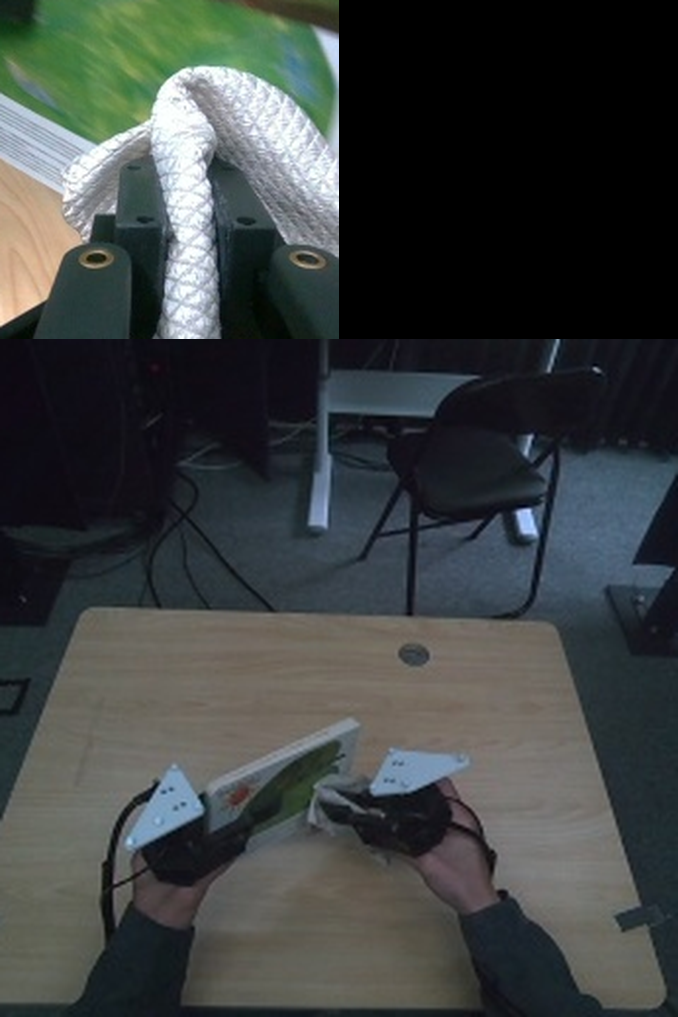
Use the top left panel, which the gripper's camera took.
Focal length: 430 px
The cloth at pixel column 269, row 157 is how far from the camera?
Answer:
The camera is 9.9 centimetres from the cloth at pixel column 269, row 157.
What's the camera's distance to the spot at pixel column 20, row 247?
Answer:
That's 24.0 centimetres.
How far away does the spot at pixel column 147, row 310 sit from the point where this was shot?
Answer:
7.9 centimetres.
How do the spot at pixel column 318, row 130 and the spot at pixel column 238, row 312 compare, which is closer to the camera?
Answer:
Closer: the spot at pixel column 238, row 312
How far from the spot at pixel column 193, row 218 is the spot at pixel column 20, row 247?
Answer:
~18.3 centimetres
